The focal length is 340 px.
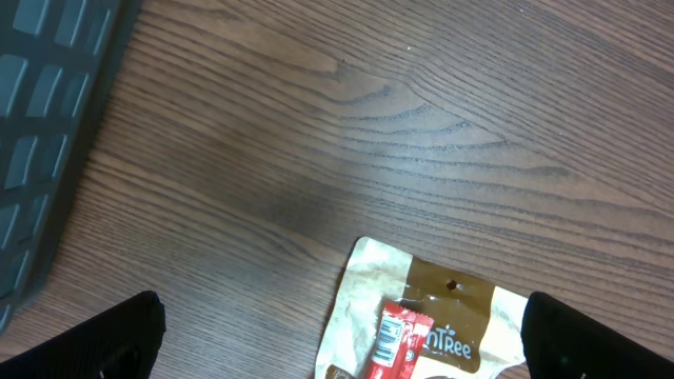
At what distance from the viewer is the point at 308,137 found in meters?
0.242

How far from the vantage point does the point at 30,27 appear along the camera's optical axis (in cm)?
13.8

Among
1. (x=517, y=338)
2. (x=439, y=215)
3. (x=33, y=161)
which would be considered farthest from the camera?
(x=439, y=215)

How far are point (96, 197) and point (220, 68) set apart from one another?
12.8 centimetres

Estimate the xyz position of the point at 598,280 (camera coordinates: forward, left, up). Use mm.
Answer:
(265, -204, -70)

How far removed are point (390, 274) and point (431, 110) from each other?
0.407 feet

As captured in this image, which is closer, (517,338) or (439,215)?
(517,338)

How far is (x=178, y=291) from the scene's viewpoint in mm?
254

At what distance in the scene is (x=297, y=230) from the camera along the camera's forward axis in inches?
9.87

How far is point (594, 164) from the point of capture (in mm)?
253

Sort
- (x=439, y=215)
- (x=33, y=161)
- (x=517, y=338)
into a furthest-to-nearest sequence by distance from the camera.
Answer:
(x=439, y=215), (x=33, y=161), (x=517, y=338)

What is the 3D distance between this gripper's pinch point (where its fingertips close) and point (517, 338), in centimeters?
4.8

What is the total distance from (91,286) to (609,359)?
0.303m

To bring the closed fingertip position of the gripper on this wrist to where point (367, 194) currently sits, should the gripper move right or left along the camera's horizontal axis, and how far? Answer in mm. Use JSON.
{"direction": "right", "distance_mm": 22}

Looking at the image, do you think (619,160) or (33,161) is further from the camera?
(619,160)

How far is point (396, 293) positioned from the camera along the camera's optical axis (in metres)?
0.259

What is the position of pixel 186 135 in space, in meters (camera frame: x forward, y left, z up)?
(0.238, 0.106, 0.039)

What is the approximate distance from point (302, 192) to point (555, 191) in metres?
0.188

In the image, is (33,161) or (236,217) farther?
(236,217)

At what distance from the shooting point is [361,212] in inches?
9.87

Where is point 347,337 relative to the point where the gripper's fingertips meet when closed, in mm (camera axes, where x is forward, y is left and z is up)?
(168, -8, -80)

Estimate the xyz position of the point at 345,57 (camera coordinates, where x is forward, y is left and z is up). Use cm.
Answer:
(23.5, -0.5, 9.2)

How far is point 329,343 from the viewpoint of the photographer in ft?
0.864

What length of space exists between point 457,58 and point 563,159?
0.110m

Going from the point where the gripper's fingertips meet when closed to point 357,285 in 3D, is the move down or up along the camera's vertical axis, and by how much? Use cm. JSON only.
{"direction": "down", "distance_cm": 3.8}

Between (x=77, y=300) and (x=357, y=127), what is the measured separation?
243mm

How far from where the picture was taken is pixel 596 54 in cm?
24.1
